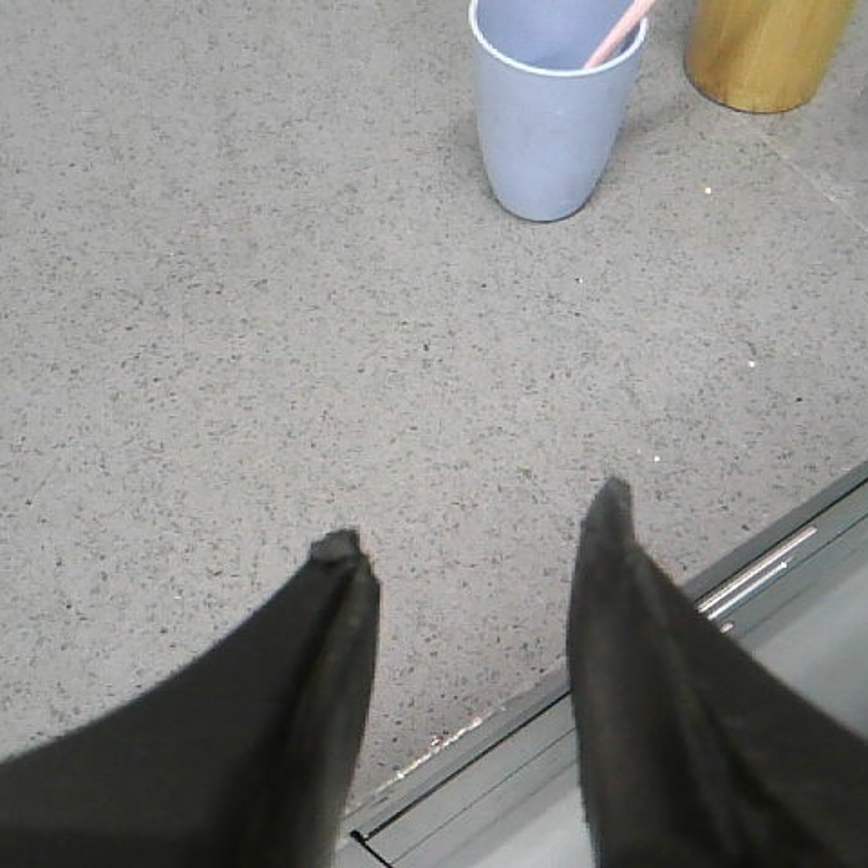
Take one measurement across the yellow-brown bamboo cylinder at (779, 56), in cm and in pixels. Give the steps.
True span ≈ 7.9 cm
Edge pixels: (686, 56), (830, 56)
Apparent span = 830 - 686 = 144 px
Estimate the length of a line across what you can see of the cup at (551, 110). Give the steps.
True span ≈ 6.9 cm
Edge pixels: (476, 110), (624, 110)
Apparent span = 624 - 476 = 148 px
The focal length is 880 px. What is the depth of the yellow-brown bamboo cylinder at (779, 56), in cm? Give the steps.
Distance from the camera = focal length * true span / apparent span = 880 * 7.9 / 144 = 48.3 cm
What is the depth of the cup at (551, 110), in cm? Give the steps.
Distance from the camera = focal length * true span / apparent span = 880 * 6.9 / 148 = 41.0 cm
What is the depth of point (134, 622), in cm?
35.6
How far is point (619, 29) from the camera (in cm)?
38.5
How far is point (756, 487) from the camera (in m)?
0.391
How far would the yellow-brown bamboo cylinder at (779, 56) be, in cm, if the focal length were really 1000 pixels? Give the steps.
Distance from the camera = focal length * true span / apparent span = 1000 * 7.9 / 144 = 54.9 cm
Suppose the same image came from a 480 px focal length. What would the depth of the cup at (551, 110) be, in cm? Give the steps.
Distance from the camera = focal length * true span / apparent span = 480 * 6.9 / 148 = 22.4 cm
